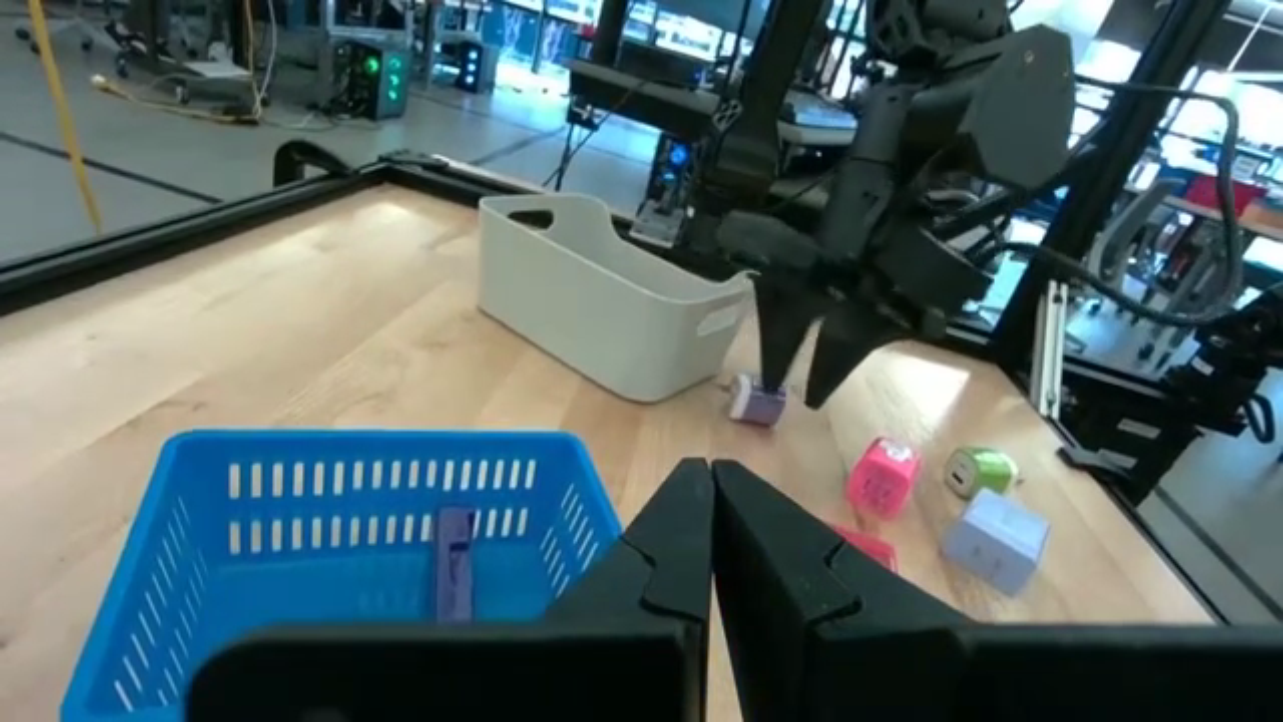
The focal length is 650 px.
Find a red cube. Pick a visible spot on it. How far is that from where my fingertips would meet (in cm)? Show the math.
Where the fingertips would meet: pixel (706, 481), depth ≈ 11.0 cm
Red cube: pixel (879, 484), depth ≈ 39.9 cm
Ahead = object depth − fingertip depth = 39.9 − 11.0 = 28.9 cm
Right of the fingertips ≈ 13.3 cm
Down from the fingertips ≈ 5.2 cm
Distance = √(ahead² + right² + down²) = √(28.9² + 13.3² + 5.2²) = 32.2 cm
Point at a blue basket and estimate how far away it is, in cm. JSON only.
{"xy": [283, 524], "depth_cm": 25.4}
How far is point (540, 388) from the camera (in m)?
0.435
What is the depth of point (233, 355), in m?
0.378
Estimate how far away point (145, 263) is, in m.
0.438
